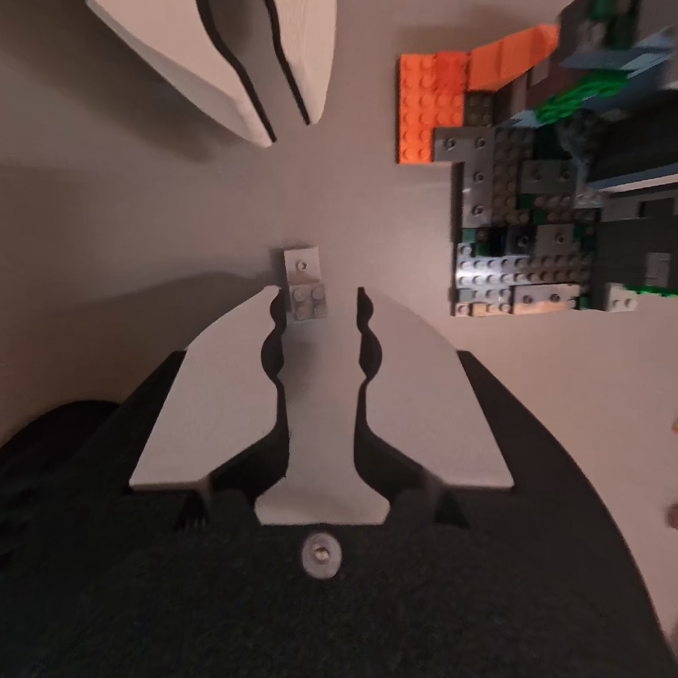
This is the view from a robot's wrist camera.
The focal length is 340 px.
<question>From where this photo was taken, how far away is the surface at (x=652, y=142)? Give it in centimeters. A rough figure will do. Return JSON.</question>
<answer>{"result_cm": 15}</answer>
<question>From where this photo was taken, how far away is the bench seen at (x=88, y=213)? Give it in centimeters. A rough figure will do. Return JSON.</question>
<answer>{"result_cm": 15}</answer>
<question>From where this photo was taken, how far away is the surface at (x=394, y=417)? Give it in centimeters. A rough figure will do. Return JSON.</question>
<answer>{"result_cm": 8}</answer>
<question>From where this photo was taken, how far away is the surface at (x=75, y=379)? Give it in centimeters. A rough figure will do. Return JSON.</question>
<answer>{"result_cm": 17}</answer>
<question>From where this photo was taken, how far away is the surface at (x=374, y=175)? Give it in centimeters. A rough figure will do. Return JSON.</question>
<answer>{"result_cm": 17}</answer>
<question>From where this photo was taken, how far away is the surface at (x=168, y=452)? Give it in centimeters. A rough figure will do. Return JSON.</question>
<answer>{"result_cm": 7}</answer>
